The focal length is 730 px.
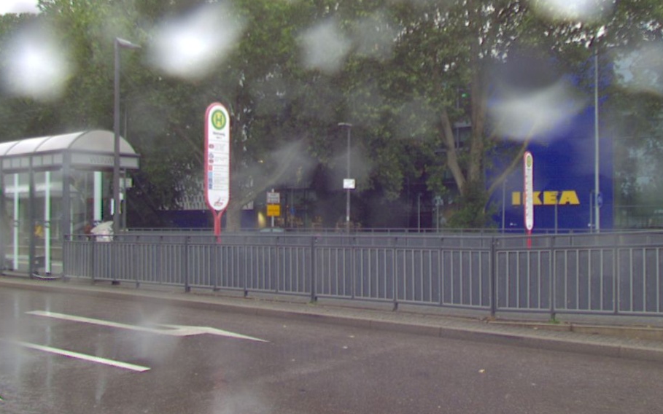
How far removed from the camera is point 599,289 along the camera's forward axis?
25.4ft

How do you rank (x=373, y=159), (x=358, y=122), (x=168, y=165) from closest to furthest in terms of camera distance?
(x=358, y=122) → (x=373, y=159) → (x=168, y=165)

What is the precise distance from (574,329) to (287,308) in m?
4.04

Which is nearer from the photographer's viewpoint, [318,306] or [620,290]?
[620,290]

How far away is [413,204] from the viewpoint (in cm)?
6839

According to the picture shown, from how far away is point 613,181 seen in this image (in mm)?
56473

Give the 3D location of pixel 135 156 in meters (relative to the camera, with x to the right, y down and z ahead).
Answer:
(-4.32, -1.08, 15.99)

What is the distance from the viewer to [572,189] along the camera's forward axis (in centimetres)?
5846

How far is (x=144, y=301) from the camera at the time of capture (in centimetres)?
1184

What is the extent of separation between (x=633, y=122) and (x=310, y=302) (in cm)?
3206

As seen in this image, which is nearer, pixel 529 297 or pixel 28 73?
pixel 529 297

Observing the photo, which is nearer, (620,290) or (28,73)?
(620,290)

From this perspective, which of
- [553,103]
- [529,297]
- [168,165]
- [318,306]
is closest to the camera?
[529,297]

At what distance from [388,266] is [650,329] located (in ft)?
11.0

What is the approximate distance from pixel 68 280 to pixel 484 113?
25.6m

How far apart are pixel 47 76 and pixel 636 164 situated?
2241 inches

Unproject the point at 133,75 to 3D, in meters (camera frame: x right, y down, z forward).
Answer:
(-11.45, -7.42, 41.99)

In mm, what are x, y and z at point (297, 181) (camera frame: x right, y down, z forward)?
(-3051, -2169, 64721)

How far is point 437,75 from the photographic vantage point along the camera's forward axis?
117 ft

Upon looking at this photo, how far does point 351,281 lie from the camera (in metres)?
9.95

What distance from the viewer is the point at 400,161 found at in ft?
145

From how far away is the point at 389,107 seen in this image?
31482mm

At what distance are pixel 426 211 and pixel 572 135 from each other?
1487 centimetres
